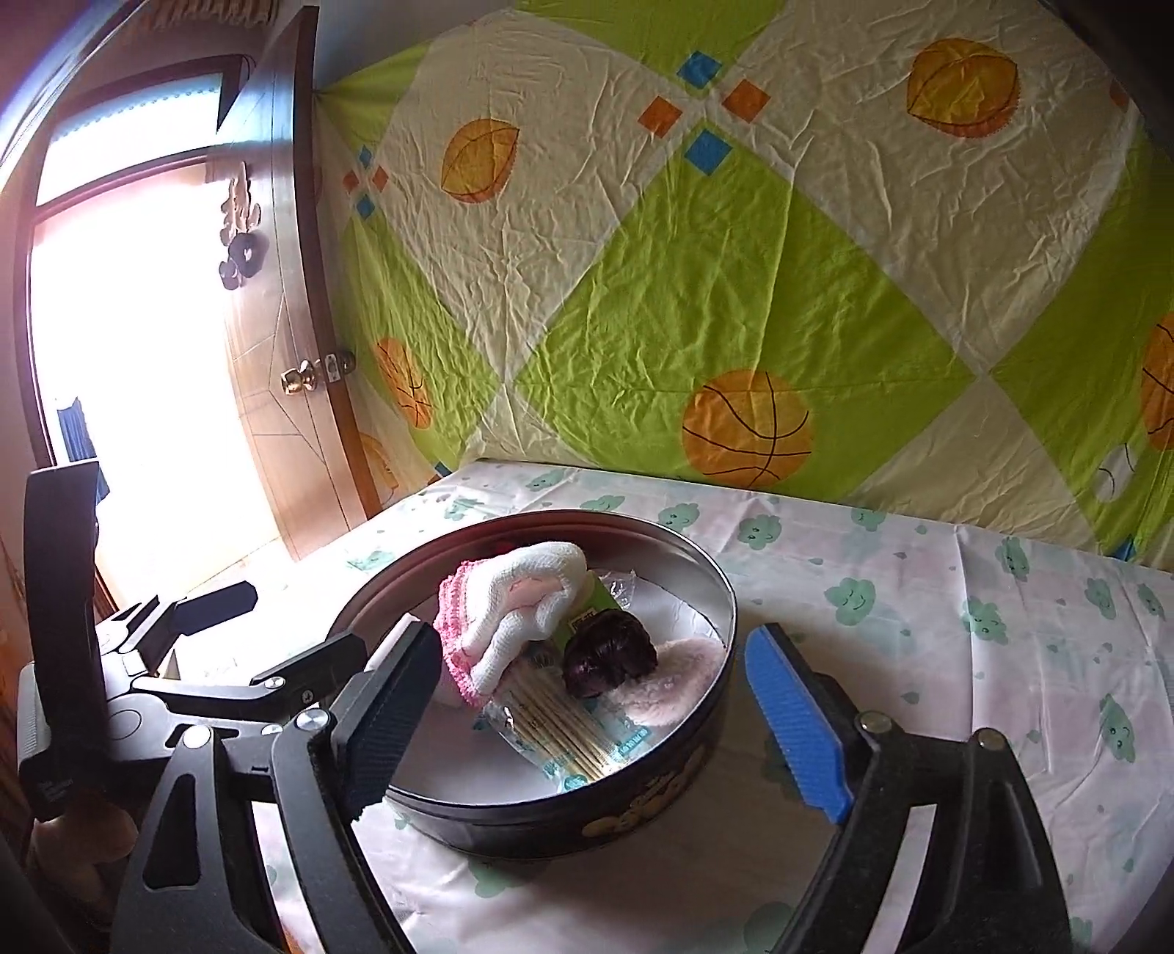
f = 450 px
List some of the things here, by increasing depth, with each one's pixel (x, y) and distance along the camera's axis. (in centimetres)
- dark purple hair clip: [611, 647], 21.3 cm
- pink fluffy cloth: [687, 668], 21.5 cm
- metal door knob: [304, 377], 72.6 cm
- wooden door: [301, 428], 86.2 cm

